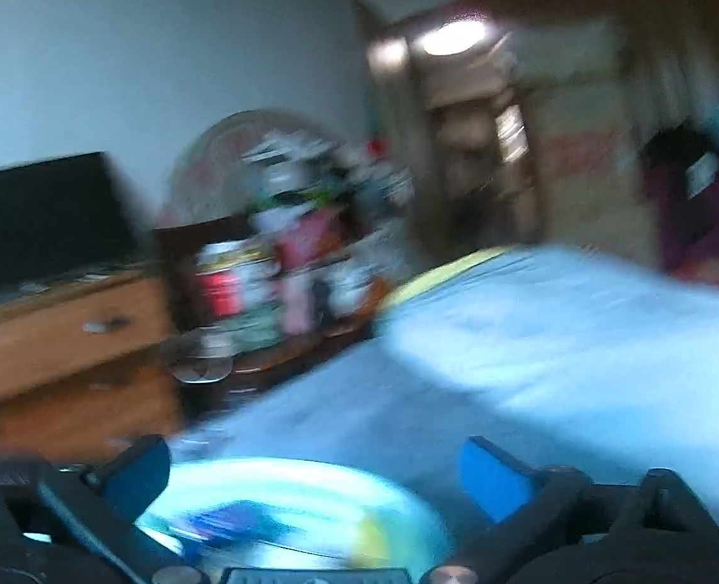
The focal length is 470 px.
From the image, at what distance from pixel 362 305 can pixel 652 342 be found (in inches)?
60.61

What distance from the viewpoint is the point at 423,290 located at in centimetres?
118.6

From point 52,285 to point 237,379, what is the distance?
731 millimetres

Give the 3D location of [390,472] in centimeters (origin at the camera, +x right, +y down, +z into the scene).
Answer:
(4.7, 25.2, 62.9)

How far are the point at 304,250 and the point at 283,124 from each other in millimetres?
758

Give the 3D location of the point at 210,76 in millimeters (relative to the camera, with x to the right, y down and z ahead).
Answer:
(-699, -1067, 2049)

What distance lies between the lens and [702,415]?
0.43 meters

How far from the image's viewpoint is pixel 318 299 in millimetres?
1947

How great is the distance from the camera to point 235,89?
215.0 cm

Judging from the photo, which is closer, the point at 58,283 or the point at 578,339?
the point at 578,339

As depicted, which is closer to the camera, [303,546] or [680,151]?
[303,546]

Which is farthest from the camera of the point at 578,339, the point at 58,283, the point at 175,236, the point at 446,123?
the point at 446,123

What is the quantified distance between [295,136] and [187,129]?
0.54 metres

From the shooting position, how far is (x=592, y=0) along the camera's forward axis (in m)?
1.65

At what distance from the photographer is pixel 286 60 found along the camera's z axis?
239.0 centimetres

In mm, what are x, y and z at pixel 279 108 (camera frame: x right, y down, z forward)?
(-405, -977, 2342)

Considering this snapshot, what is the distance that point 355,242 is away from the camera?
2.31m

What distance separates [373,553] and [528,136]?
1877 millimetres

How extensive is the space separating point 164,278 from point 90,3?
1.36 meters

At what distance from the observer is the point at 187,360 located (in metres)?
1.58

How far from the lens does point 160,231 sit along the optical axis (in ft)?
5.88

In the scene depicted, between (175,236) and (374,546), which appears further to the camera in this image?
(175,236)

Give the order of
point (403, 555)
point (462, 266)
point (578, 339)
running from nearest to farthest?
point (403, 555) < point (578, 339) < point (462, 266)
